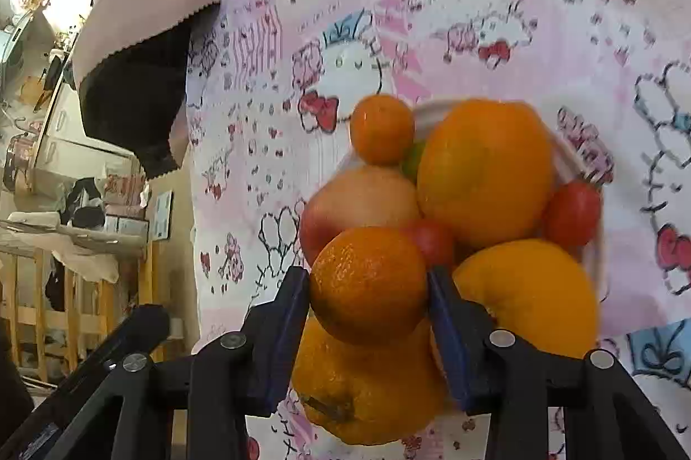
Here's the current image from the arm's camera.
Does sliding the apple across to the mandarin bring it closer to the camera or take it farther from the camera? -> closer
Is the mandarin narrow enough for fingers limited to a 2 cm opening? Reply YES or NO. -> NO
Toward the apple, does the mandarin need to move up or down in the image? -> up
